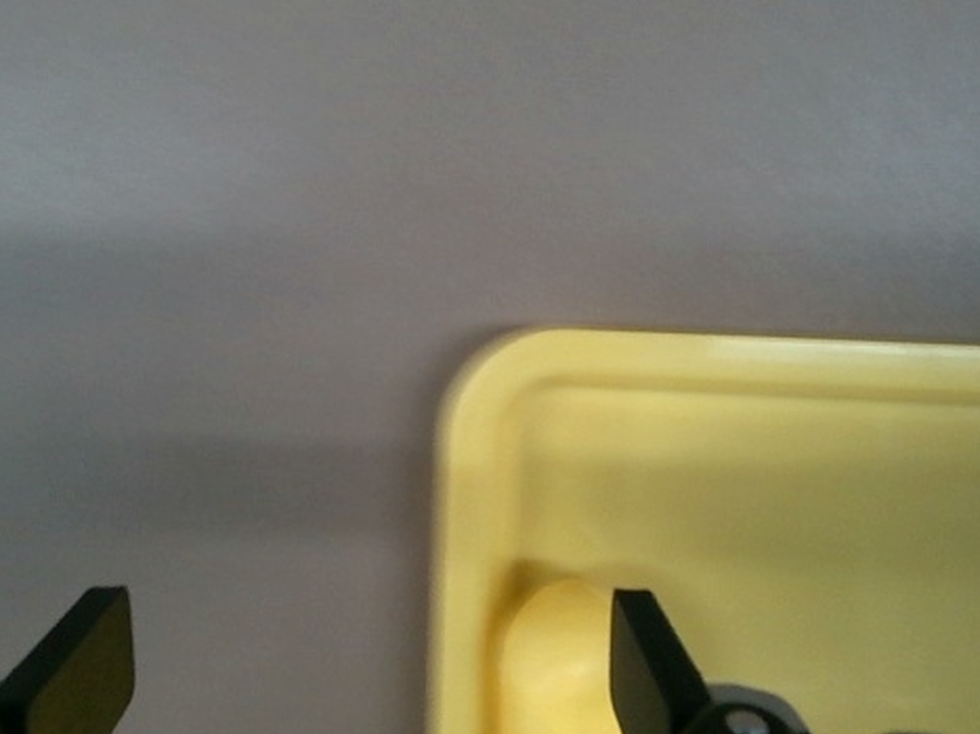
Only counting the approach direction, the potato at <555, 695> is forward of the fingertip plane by 8cm.
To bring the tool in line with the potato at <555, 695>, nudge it right.
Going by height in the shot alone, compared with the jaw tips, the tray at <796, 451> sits higher.
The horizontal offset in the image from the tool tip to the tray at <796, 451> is 14cm to the right.
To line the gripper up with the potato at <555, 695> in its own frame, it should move 5cm to the right and 6cm down.
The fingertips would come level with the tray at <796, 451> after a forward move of 12cm.
